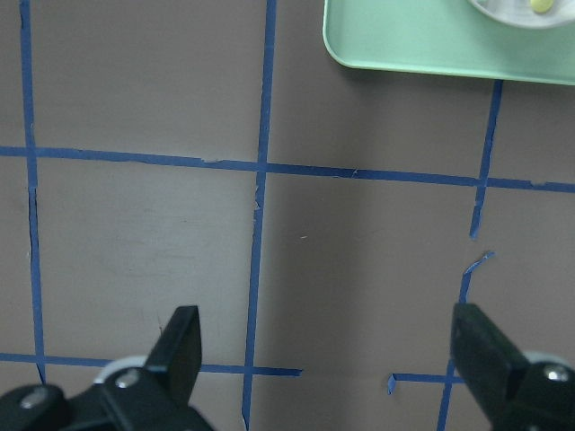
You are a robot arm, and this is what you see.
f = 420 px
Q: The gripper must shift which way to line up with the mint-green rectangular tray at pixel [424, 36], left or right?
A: right
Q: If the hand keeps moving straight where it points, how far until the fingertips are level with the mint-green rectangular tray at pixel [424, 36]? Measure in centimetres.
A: 31 centimetres
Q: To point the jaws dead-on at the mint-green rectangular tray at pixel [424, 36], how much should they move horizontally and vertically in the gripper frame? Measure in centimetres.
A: right by 11 centimetres / up by 16 centimetres
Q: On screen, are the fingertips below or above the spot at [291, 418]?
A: above
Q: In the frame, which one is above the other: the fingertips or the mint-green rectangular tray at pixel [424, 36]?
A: the mint-green rectangular tray at pixel [424, 36]
